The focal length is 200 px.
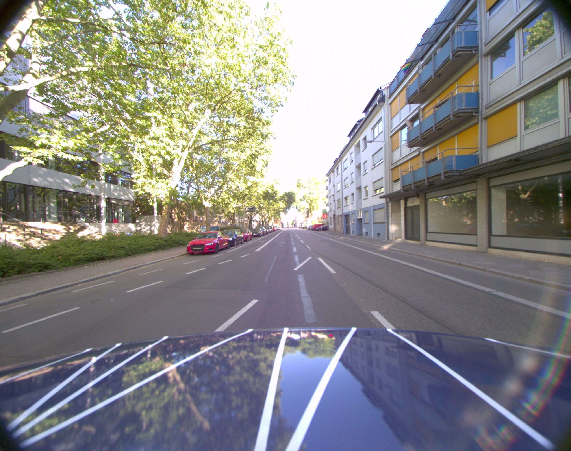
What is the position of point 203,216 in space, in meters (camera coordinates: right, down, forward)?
(-23.30, -3.17, 55.93)

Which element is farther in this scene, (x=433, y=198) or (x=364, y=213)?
(x=364, y=213)

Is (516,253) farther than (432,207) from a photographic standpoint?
No

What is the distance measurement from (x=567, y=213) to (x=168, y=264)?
88.5 ft

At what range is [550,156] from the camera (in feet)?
20.4

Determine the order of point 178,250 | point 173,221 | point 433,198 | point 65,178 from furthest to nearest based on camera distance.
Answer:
point 173,221, point 65,178, point 178,250, point 433,198

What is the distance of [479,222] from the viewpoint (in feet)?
30.0

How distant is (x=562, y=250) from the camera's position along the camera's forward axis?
6.48 meters

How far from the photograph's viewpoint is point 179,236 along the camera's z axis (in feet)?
60.6

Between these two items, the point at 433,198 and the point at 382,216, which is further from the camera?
the point at 382,216

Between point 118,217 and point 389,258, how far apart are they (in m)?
31.5

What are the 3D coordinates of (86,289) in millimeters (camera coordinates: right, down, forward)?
(-6261, 1914, 6275)

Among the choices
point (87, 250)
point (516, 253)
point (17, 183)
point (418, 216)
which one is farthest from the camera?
point (17, 183)

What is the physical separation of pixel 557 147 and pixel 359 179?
19374 millimetres

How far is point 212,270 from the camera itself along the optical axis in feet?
26.6

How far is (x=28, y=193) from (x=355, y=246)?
27263mm

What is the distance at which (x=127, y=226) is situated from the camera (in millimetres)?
26524

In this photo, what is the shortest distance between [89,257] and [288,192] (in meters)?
42.8

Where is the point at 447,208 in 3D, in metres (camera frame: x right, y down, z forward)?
(10.21, -1.21, 12.76)

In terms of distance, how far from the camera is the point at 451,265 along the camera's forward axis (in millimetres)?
7889

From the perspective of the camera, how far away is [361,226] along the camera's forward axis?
2607cm

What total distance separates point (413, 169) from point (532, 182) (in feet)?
16.0

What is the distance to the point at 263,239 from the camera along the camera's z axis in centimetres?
2511
